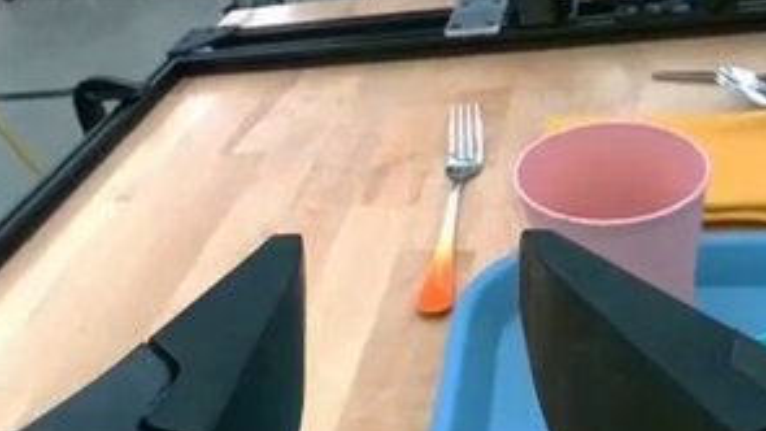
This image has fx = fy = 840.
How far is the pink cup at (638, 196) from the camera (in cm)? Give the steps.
Physical size ≈ 8.5 cm
Edges: (534, 146), (702, 227)
Size in pixels = √((702 - 534)² + (227 - 146)²) = 187 px
Distance = focal length × physical size / size in pixels = 840 × 8.5 / 187 = 38.2 cm
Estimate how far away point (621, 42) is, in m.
0.74
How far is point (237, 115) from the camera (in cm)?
78.9
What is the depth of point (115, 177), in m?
0.73
